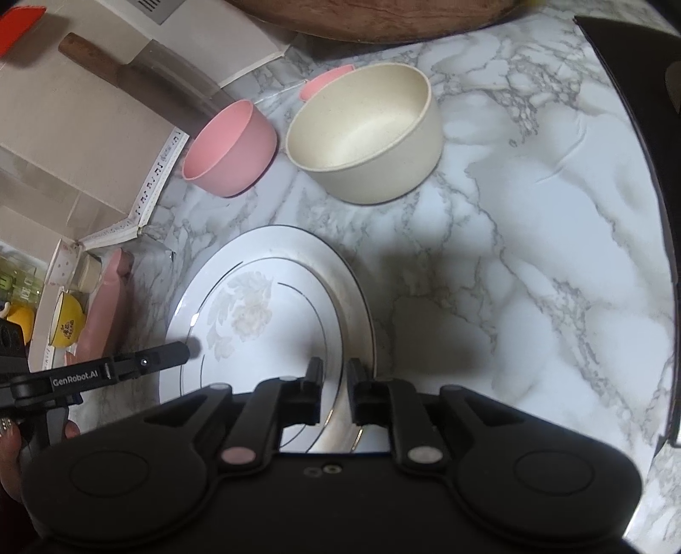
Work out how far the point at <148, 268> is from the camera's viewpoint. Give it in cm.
Around 41.9 centimeters.
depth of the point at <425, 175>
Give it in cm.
That's 20.3 centimeters.
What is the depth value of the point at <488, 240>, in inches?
Roughly 7.0 inches.
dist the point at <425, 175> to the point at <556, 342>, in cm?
Roughly 13.8 centimeters.
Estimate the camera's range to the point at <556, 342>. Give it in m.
Maybe 0.138 meters.
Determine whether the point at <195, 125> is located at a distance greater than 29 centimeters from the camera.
yes
